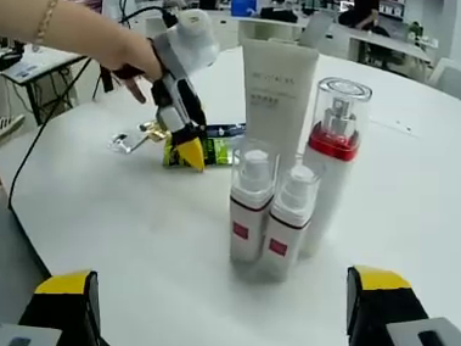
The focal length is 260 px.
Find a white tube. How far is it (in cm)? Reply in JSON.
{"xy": [279, 67], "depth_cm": 18.0}
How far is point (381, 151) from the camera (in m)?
0.392
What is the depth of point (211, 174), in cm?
35.0
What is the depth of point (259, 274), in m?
0.226
